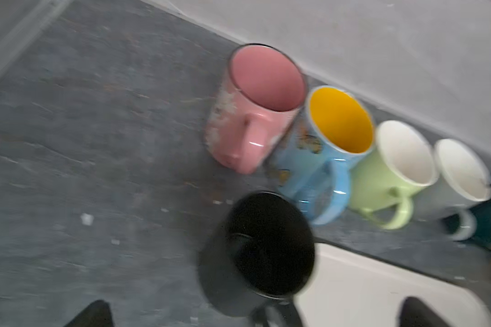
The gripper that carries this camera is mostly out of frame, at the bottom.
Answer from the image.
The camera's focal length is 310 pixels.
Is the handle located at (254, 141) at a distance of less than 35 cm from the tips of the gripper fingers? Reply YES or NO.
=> YES.
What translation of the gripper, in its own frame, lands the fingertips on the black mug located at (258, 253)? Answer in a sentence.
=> The gripper should go 0.5 cm right, 15.5 cm down and 18.2 cm forward.
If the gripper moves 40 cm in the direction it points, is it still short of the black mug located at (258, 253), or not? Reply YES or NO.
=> NO.
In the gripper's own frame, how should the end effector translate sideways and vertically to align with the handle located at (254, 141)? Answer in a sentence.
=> Aligning the claw with the handle located at (254, 141) in the tool frame takes 0.1 cm right and 3.0 cm down.
